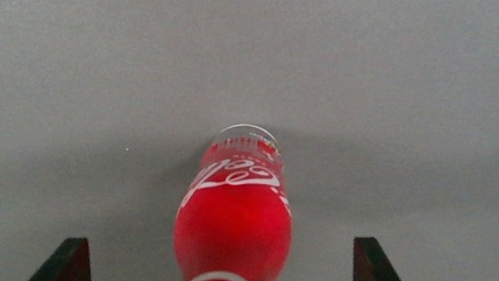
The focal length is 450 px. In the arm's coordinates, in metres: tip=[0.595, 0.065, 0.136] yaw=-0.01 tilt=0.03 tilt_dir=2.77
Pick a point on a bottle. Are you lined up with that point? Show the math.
Bottle: at (229, 224)
Where the gripper would land: (216, 245)
Gap right in the image: about 0.004 m
Gap up in the image: about 0.001 m
Image right, in the arm's axes = (cos(yaw), sin(yaw)) = (cos(-0.01), sin(-0.01)) = (1.000, -0.010)
Image up, in the arm's axes = (-sin(yaw), cos(yaw)) = (0.010, 1.000)
Move = gap right * image right + gap up * image up = 0.004 * (1.000, -0.010) + 0.001 * (0.010, 1.000) = (0.004, 0.001) m
Goal = tip + move = (0.595, 0.065) + (0.004, 0.001) = (0.599, 0.066) m
Length of the move = sqrt(0.004^2 + 0.001^2) = 0.004 m
Lined up (within 0.02 m)? 0.004 < 0.02, so yes
